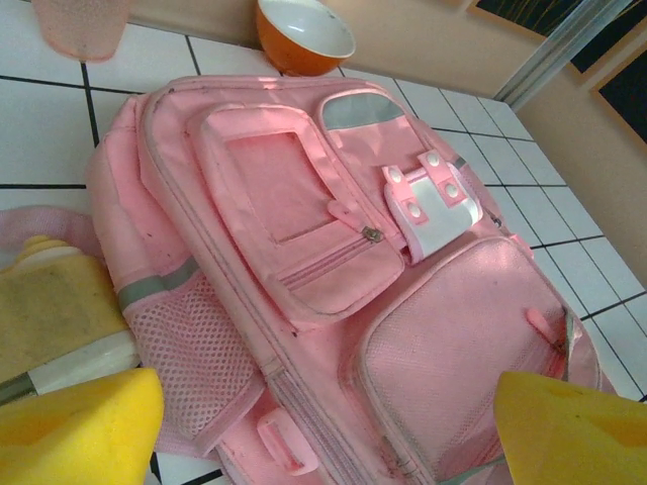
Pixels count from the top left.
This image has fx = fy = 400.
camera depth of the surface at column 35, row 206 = 25.0 cm
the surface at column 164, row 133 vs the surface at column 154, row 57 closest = the surface at column 164, row 133
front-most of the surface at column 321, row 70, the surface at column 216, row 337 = the surface at column 216, row 337
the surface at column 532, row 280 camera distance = 34.4 cm
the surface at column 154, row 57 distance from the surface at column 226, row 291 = 28.4 cm
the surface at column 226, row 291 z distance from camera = 20.5 cm
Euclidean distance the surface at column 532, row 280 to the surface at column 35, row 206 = 37.9 cm
